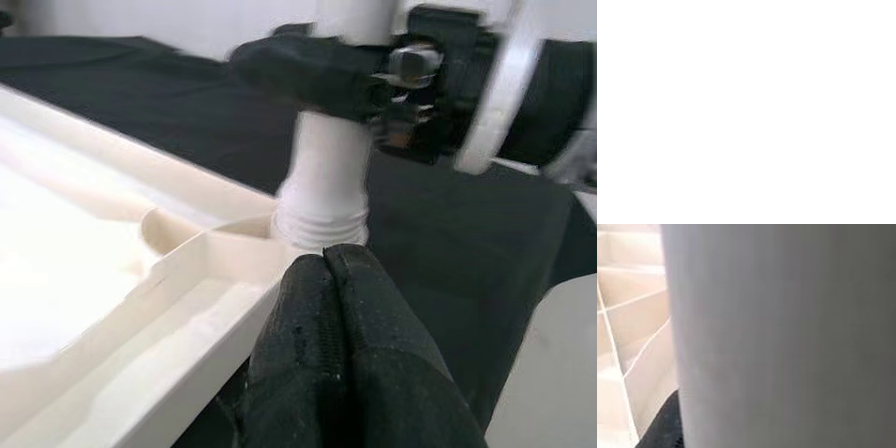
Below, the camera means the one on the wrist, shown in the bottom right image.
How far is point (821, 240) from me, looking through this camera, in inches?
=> Roughly 1.7 in from the viewpoint.
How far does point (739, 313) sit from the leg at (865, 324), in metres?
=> 0.013 m
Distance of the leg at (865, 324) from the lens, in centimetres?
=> 4.6 cm, roughly.
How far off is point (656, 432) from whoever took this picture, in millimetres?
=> It's about 71 mm away.
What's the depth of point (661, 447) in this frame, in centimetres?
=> Its depth is about 6.7 cm.
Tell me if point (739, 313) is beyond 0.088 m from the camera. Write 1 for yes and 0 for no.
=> 0
